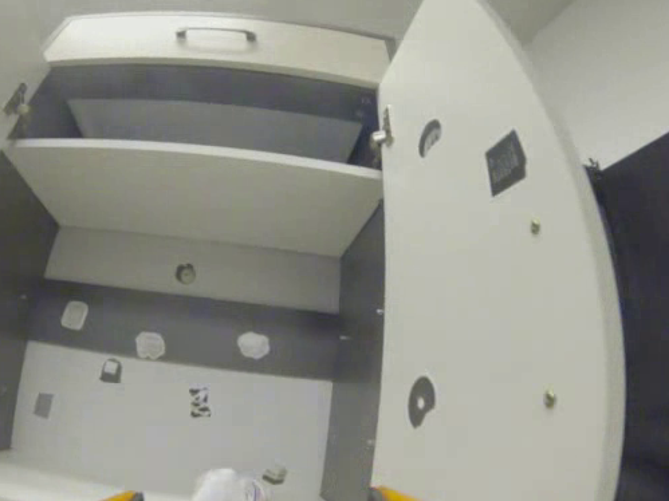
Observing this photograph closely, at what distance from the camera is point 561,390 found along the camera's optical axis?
0.554 ft

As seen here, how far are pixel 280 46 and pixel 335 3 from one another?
1379 millimetres

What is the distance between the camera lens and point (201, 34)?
0.55 m

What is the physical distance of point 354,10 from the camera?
64.65 inches

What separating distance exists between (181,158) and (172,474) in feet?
1.72

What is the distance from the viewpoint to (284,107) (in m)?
0.63

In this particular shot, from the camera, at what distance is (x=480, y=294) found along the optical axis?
260 millimetres

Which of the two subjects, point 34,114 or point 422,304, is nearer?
point 422,304

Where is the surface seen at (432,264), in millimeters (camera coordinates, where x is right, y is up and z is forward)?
(79, -11, 337)

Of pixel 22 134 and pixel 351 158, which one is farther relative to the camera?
pixel 351 158

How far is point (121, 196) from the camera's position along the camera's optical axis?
57.7 centimetres

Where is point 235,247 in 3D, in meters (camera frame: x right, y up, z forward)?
(-0.171, 0.008, 0.727)

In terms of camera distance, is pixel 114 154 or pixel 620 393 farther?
pixel 114 154

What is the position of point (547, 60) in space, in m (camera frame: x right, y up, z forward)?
(1.033, 1.040, 1.658)

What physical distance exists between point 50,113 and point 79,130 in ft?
0.43

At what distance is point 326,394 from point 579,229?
55.6 cm

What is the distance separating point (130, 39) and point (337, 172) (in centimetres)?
38.8

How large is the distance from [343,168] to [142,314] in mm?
407

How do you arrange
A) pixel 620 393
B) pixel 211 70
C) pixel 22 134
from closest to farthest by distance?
1. pixel 620 393
2. pixel 22 134
3. pixel 211 70

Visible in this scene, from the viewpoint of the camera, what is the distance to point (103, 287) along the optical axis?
0.63 metres

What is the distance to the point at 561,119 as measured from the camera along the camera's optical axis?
0.718 feet

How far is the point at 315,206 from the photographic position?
60.6cm

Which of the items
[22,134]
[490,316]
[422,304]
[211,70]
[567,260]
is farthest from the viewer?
[211,70]
